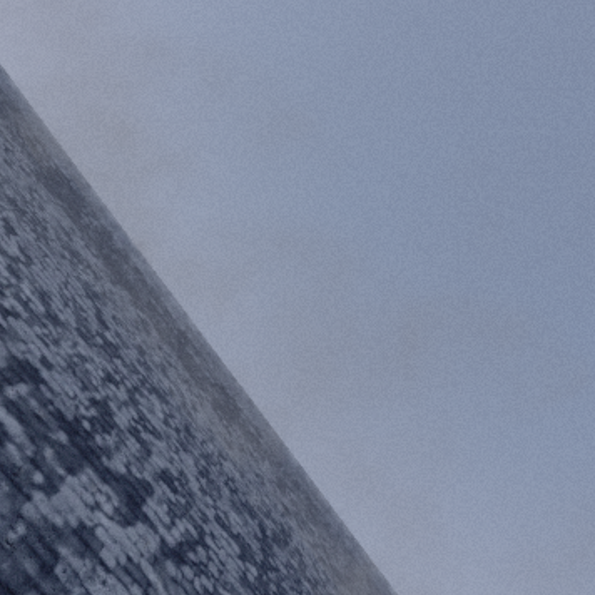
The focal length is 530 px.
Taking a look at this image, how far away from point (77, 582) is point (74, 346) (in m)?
3.34

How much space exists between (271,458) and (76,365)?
5.28 m

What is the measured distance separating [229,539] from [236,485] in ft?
4.28

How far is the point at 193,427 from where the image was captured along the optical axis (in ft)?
29.5

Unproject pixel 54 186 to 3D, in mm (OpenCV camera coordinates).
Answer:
(-4682, -2103, 10196)

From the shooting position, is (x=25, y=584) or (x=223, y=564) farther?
(x=223, y=564)

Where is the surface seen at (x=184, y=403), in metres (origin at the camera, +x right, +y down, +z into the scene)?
(-2.01, 1.88, 9.27)

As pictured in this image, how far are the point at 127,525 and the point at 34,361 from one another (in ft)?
7.46

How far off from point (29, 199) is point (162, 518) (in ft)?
19.0

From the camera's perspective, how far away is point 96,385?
23.9 feet

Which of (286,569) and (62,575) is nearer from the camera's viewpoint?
(62,575)

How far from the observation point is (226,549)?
7521mm

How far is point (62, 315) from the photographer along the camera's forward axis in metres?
7.66

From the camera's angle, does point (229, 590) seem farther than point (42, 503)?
Yes

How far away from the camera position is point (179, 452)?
8.09m

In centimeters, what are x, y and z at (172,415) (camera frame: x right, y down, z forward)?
(-206, 194, 863)

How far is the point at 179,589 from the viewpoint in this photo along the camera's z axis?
6130mm

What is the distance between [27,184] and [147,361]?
376 centimetres

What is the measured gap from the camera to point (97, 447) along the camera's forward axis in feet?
21.2

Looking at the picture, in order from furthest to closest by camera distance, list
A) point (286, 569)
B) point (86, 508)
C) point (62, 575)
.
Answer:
1. point (286, 569)
2. point (86, 508)
3. point (62, 575)

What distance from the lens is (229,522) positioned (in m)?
8.07

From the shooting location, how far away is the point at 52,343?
7.01m

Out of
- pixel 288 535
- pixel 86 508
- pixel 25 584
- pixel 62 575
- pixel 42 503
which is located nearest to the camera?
pixel 25 584
